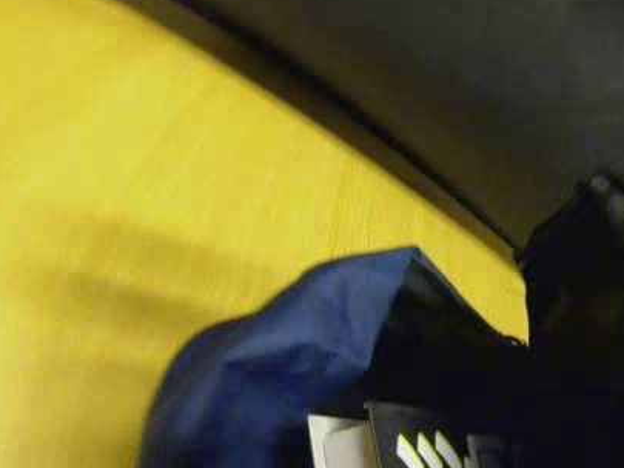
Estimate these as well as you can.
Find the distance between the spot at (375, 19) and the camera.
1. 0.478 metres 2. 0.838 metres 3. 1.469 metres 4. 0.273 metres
4. 0.273 metres
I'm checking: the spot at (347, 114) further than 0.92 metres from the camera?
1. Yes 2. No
2. No
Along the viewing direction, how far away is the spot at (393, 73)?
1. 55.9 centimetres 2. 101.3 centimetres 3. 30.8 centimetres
3. 30.8 centimetres
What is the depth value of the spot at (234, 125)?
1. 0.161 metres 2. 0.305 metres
2. 0.305 metres
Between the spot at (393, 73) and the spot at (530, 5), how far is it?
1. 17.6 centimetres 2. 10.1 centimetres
2. 10.1 centimetres
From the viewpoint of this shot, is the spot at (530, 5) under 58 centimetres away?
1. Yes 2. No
1. Yes
